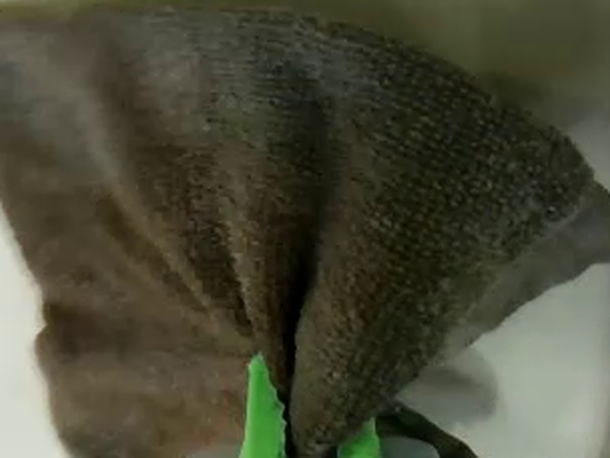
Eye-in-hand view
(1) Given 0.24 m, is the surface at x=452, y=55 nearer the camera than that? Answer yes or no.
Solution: Yes
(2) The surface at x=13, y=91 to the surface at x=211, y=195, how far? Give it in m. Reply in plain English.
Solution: About 0.062 m.
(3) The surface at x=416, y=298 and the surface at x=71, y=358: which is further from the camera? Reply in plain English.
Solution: The surface at x=71, y=358 is further.
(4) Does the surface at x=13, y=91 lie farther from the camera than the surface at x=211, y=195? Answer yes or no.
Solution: Yes
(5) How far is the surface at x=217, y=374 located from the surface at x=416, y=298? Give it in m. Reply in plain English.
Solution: Roughly 0.076 m in a straight line.
